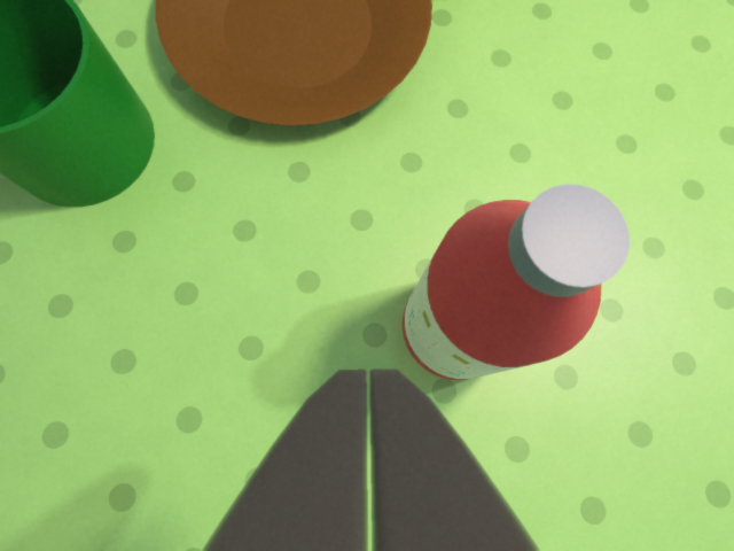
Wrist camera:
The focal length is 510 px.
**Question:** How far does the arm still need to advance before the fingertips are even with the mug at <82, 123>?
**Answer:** roughly 15.6 cm

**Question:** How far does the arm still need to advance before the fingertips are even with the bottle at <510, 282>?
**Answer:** roughly 4.8 cm

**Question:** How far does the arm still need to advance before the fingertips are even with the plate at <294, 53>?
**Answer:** roughly 25.6 cm

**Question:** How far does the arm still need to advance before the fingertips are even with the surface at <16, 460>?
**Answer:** roughly 13.7 cm

